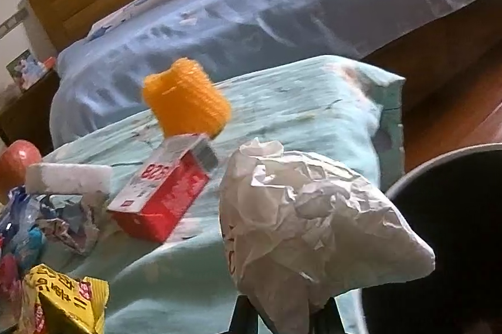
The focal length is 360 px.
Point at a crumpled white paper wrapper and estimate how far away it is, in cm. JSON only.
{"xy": [310, 228], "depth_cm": 9.4}
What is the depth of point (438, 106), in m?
1.00
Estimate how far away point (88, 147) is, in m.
0.43
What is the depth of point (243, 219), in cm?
9.7
